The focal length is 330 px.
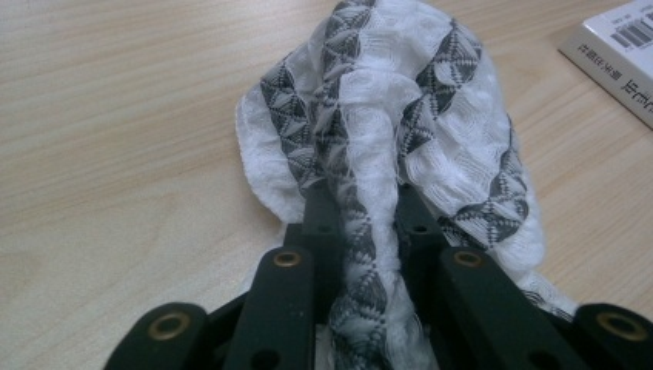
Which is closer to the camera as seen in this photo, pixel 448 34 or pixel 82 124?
pixel 448 34

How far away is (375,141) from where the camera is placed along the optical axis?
0.08m

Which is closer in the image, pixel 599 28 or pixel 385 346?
pixel 385 346

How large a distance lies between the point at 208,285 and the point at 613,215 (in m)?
0.15

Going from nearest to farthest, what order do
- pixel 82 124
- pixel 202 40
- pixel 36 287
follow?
pixel 36 287, pixel 82 124, pixel 202 40

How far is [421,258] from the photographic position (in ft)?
0.24

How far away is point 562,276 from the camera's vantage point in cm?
11.8

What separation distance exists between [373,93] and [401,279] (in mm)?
44

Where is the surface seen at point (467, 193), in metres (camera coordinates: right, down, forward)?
(0.034, 0.002, 0.080)

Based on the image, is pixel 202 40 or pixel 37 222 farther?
pixel 202 40

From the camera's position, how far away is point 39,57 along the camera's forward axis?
134 millimetres

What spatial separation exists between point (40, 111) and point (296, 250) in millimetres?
120

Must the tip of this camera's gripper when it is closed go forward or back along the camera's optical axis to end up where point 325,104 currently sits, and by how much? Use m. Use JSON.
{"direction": "back", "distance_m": 0.030}

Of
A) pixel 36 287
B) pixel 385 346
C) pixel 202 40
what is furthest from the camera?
pixel 202 40

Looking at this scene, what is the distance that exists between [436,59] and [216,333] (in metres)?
0.08

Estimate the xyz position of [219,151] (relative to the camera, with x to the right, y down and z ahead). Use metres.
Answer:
(-0.039, -0.012, 0.124)

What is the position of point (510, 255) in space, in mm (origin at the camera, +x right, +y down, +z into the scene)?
(44, 17, 79)

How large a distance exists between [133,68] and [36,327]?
0.10 metres

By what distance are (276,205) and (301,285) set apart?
0.131 ft

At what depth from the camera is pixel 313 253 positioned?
0.07 metres

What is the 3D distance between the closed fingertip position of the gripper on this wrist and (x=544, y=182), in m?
0.08

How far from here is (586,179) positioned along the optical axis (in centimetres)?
13.9

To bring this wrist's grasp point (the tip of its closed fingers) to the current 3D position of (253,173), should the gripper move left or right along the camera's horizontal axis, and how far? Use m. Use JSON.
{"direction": "left", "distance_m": 0.032}

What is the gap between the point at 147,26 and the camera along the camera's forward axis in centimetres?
14.9

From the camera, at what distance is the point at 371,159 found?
0.258 ft

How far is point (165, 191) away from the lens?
11.4 centimetres

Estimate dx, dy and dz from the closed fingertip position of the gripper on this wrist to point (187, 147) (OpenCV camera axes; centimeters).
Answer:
(-6.2, -2.0, 1.1)
